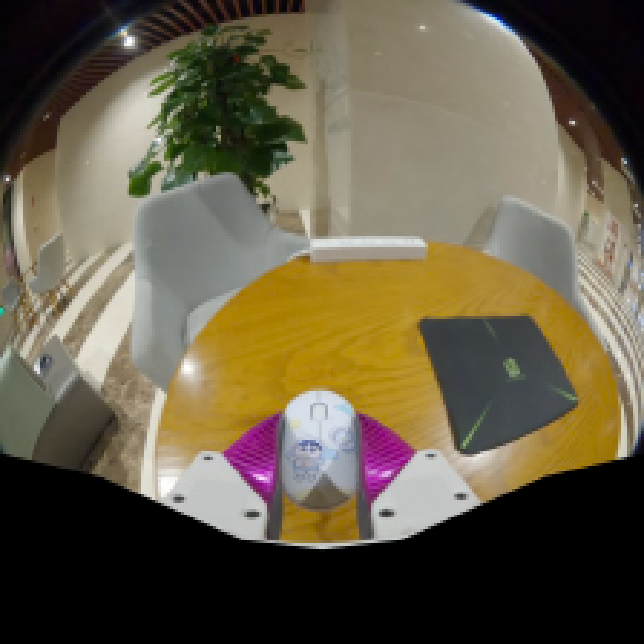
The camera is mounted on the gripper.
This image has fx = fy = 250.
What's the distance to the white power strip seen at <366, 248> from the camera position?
~18.2 inches
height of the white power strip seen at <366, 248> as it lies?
~1.2 inches
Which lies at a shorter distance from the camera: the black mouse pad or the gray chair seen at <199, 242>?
The black mouse pad
